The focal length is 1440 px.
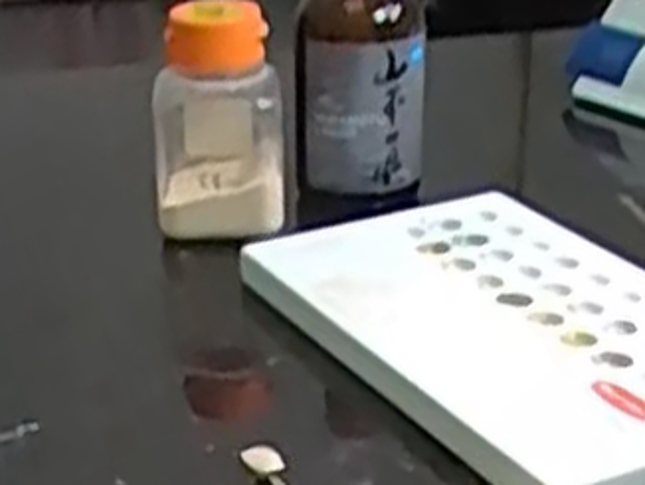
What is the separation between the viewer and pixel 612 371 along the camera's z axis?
364 millimetres

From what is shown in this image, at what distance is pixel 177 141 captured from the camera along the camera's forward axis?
1.588 ft

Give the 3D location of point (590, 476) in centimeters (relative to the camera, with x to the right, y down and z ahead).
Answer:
(5.9, 5.2, 32.0)

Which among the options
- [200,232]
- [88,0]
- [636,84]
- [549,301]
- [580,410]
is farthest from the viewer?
[88,0]

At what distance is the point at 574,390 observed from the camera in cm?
35.4

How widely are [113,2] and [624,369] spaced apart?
2.513 feet

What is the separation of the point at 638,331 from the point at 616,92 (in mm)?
222

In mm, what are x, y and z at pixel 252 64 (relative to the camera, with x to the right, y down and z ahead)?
(-22, -56, 455)

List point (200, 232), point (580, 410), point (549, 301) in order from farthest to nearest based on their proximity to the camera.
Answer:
point (200, 232) > point (549, 301) > point (580, 410)

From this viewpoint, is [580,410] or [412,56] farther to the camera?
[412,56]

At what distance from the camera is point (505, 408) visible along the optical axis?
34.2cm

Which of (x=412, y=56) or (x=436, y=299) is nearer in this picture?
(x=436, y=299)

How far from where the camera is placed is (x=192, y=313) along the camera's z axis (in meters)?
0.479

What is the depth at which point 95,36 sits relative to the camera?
1.073 m

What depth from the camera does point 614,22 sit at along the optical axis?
0.602m

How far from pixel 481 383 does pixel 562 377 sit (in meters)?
0.023

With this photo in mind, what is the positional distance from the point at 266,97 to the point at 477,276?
9.7 cm

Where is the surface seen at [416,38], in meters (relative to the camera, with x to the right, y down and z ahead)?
(0.030, -0.066, 0.477)

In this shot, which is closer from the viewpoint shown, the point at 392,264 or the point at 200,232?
the point at 392,264

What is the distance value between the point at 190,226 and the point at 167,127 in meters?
0.035

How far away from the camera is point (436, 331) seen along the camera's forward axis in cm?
38.0

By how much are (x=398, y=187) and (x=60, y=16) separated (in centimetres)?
63.1

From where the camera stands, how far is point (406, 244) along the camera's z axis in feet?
1.437
